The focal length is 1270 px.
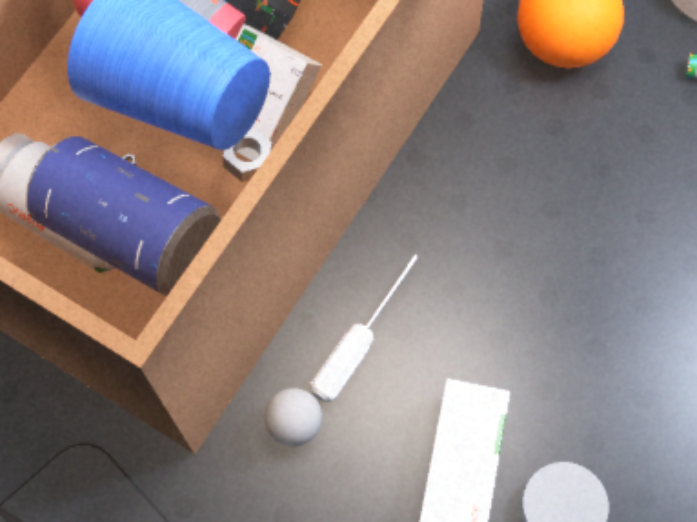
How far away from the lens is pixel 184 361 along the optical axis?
759 millimetres

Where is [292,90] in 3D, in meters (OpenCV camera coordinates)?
(-0.041, -0.125, 0.925)

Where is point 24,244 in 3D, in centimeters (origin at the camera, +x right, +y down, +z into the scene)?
(-24.3, -1.2, 95.4)

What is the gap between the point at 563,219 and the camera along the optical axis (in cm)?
95.4

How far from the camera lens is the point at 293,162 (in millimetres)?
749

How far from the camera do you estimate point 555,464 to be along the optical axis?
0.871 metres

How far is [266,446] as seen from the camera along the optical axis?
0.899 m

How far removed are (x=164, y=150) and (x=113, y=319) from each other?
0.459 ft

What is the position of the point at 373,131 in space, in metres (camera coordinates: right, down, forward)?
(0.018, -0.090, 0.879)

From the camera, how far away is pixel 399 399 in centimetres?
90.8

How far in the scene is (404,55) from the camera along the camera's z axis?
0.848 meters

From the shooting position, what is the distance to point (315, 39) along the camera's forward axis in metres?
1.011

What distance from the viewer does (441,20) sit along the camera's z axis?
2.910 feet
